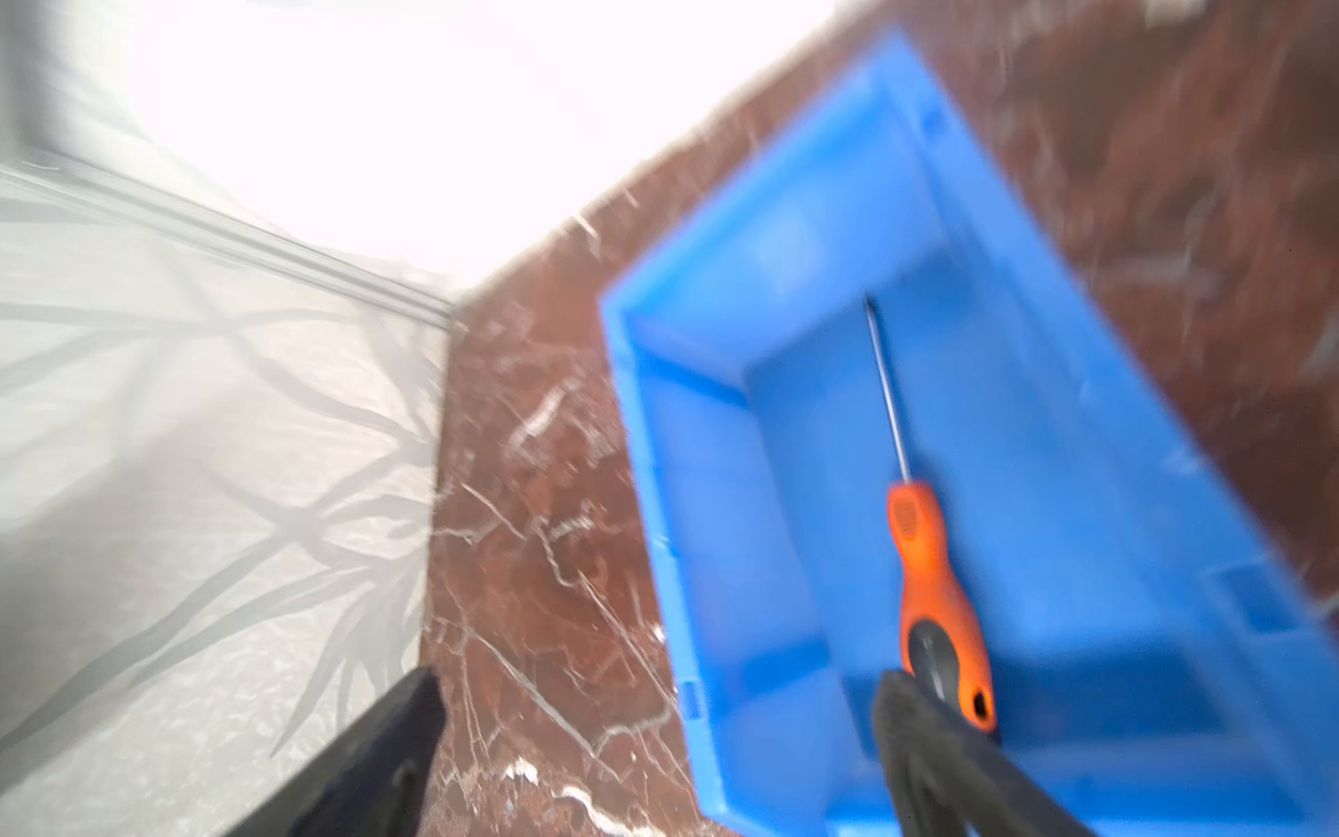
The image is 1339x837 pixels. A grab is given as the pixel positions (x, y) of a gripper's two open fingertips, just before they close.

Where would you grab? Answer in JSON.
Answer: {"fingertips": [[881, 589], [1007, 595]]}

